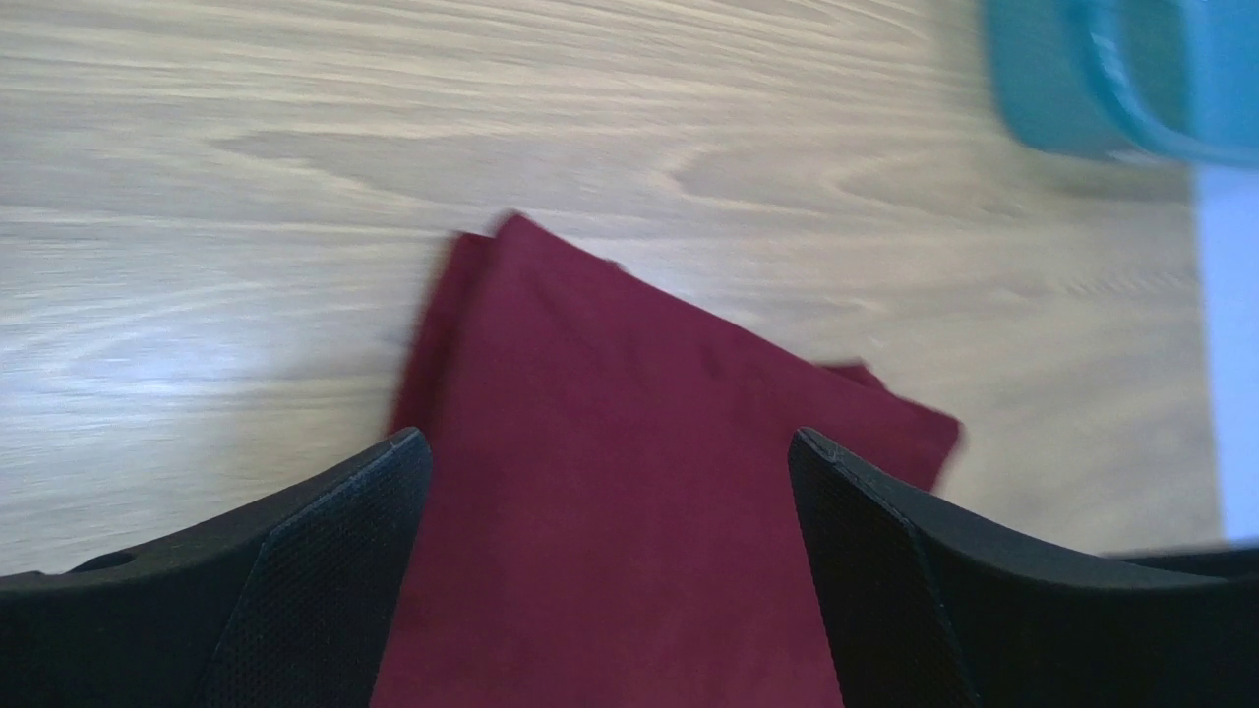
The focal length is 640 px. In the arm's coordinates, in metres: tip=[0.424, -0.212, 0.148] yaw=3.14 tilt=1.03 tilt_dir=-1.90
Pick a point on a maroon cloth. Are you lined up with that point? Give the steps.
Maroon cloth: at (610, 586)
Spot straight below the gripper: (471, 431)
Error right in the image ~ 0.064 m
Error up in the image ~ -0.071 m
Image right, in the arm's axes = (cos(yaw), sin(yaw)) = (cos(3.14), sin(3.14)) = (-1.000, 0.002)
Image up, in the arm's axes = (-sin(yaw), cos(yaw)) = (-0.002, -1.000)
Move = error right * image right + error up * image up = 0.064 * (-1.000, 0.002) + (-0.071) * (-0.002, -1.000) = (-0.064, 0.071) m
Target = tip + move = (0.424, -0.212) + (-0.064, 0.071) = (0.360, -0.141) m
Distance to move = sqrt((-0.064)**2 + 0.071**2) = 0.096 m
Lined up (within 0.02 m)? 0.096 >= 0.02, so no
